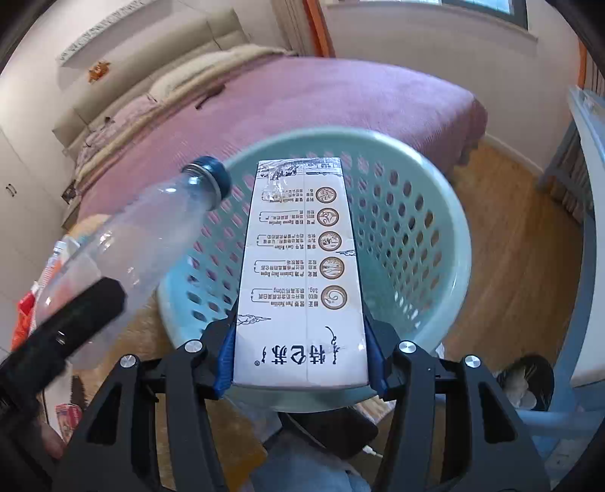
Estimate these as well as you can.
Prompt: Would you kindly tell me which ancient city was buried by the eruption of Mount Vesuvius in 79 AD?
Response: Pompeii.

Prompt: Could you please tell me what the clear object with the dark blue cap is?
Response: It is a clear plastic bottle.

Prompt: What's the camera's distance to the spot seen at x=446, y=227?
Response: It's 15.4 cm away.

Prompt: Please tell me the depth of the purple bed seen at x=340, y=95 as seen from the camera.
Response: 67.6 cm or so.

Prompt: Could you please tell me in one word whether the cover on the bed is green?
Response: Pink.

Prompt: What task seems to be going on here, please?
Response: The gripper seems to be holding a white carton over a container, perhaps to drop it in.

